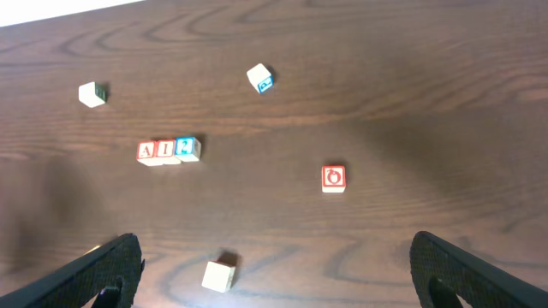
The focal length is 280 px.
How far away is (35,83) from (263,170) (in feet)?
1.71

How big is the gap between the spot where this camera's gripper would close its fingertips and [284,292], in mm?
309

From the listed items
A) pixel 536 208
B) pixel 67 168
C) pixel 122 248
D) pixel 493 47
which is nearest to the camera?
pixel 122 248

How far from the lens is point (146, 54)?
0.55m

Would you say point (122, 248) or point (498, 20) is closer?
point (122, 248)

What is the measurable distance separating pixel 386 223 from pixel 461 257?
0.33 metres

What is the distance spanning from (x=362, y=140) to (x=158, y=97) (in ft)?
1.19

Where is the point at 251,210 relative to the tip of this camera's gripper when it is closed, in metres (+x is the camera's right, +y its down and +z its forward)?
(-0.029, 0.050, 0.313)

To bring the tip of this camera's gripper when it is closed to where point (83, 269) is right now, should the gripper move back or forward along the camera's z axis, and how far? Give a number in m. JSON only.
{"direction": "back", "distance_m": 0.023}

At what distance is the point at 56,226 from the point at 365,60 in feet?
1.90

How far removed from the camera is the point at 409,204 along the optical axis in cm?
37.7

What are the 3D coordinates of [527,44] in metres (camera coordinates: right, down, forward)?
(0.397, -0.169, 0.427)

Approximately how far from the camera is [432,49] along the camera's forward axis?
0.45 metres

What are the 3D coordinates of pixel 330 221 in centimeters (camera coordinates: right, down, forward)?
(8.1, 9.5, 38.6)

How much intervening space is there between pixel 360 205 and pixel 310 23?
13.31 inches

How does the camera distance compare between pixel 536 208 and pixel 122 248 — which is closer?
pixel 122 248

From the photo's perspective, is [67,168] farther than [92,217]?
Yes

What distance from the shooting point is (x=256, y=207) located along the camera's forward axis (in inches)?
16.11

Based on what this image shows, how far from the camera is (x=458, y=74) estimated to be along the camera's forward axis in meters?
0.43

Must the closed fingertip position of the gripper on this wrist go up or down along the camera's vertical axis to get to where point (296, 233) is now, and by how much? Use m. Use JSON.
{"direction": "down", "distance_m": 0.078}

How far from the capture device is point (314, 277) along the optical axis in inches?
14.37

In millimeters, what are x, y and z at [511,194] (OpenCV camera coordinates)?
(314, 55, 360)

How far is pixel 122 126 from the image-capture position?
49.6 cm

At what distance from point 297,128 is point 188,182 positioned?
0.630ft

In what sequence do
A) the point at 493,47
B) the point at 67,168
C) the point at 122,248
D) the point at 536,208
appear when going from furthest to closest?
1. the point at 67,168
2. the point at 493,47
3. the point at 536,208
4. the point at 122,248

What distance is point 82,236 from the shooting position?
0.43 m

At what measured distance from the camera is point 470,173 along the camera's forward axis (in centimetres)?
37.7
